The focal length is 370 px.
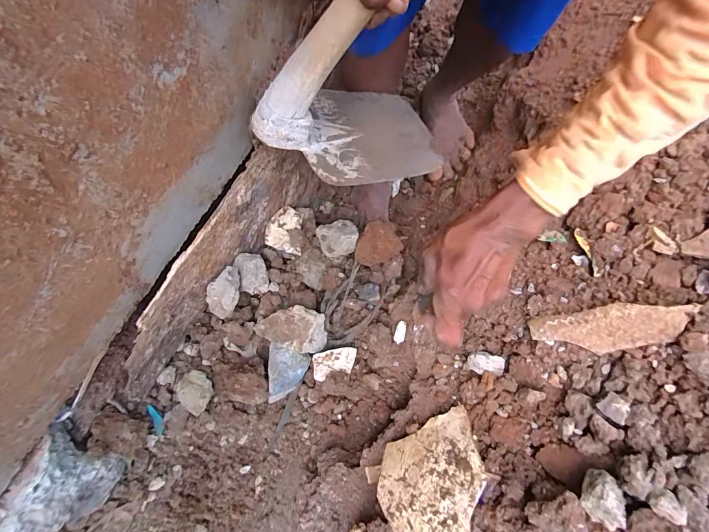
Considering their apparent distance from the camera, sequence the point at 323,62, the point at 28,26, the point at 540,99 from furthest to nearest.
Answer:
the point at 540,99
the point at 323,62
the point at 28,26

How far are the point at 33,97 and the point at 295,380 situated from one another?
500mm

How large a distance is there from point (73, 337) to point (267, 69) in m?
0.41

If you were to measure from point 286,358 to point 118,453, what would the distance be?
27.7 centimetres

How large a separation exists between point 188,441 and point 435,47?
0.97 metres

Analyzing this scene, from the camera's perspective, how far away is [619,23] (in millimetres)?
650

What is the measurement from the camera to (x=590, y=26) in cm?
67.7

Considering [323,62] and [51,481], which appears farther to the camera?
[51,481]

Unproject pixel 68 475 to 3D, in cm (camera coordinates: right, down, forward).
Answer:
(-39.0, 28.6, 49.4)

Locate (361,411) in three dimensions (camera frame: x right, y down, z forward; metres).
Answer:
(0.011, 0.228, 0.587)

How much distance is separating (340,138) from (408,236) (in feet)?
1.06

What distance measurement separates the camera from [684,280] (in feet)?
1.26

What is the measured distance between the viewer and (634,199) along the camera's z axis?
0.46 meters

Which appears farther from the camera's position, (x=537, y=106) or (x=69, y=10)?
(x=537, y=106)

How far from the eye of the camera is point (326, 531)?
0.45 m

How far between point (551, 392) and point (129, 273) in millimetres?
503

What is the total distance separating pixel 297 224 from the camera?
675mm

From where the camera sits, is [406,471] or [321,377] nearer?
[406,471]

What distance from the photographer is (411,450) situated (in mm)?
435

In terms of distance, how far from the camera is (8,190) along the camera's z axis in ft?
0.91

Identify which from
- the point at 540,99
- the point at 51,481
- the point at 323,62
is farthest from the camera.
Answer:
the point at 540,99

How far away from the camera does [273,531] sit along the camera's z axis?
1.917 ft

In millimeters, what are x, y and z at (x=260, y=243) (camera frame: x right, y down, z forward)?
(-174, -40, 675)
